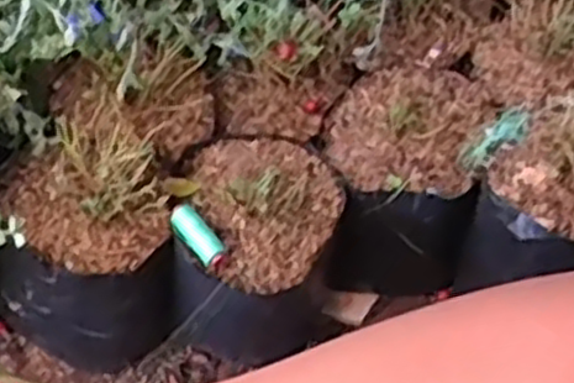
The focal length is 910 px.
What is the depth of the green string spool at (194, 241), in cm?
73.4
